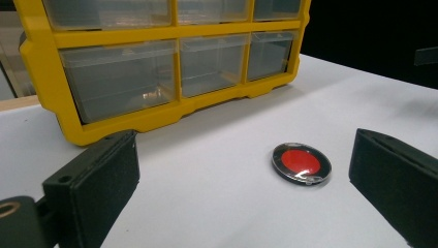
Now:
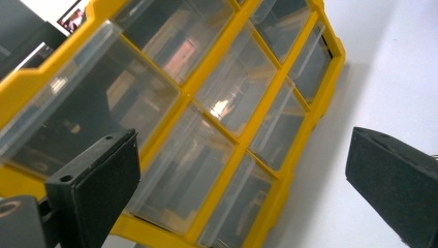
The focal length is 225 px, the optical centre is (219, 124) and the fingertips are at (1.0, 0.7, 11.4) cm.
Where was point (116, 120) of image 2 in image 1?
out of view
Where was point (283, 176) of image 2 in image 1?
[185, 102]
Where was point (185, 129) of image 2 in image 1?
out of view
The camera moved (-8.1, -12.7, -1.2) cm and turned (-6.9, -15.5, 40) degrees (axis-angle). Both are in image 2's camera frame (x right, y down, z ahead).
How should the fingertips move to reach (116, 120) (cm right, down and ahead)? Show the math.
In image 1: out of view, so can't triangulate
Estimated depth ≈ 18.8 cm
Right of the camera = (x - centre x) * depth / focal length = (116 - 219) * 18.8 / 225 = -8.6 cm
Down from the camera = (y - centre y) * depth / focal length = (120 - 124) * 18.8 / 225 = -0.3 cm
Offset = (right, down, depth) - fingertips = (-8.6, -0.3, 18.8) - (1.0, 0.7, 11.4) = (-9.6, -1.0, 7.4) cm
Between the fingers? no
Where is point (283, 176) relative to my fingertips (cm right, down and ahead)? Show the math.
In image 1: (185, 102)
Lens distortion: small
Corrected for the turn = (185, 102) rotated by (6.9, 15.5, -40) degrees = (226, 83)
Parallax in y = 83 - 176 = -93 px
Pixels from centre = 83 - 124 = -41 px
Depth = (focal length * move down - pixels from centre * move ahead) / parallax = (225 * (-12.7) - (-41) * (-1.2)) / (-93) = (-2857.5 - 49.2) / (-93) = -2906.7 / (-93) = 31.3 cm
Right of the camera = (x - centre x) * depth / focal length = (283 - 219) * 31.3 / 225 = 8.9 cm
Down from the camera = (y - centre y) * depth / focal length = (176 - 124) * 31.3 / 225 = 7.2 cm
Offset = (right, down, depth) - fingertips = (8.9, 7.2, 31.3) - (1.0, 0.7, 11.4) = (7.9, 6.5, 19.9) cm
Between the fingers? no
